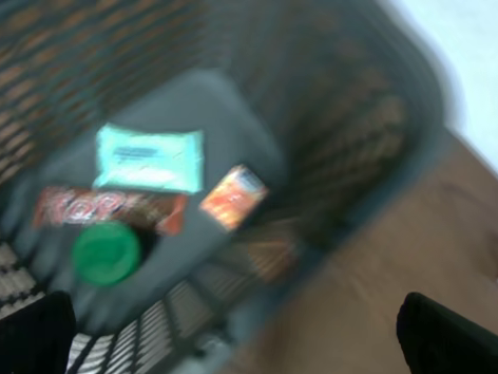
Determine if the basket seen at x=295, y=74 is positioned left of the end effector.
no
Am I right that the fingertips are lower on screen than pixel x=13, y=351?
no
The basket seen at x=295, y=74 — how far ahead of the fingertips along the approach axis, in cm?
32.7 centimeters
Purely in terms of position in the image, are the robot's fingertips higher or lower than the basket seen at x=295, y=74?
lower
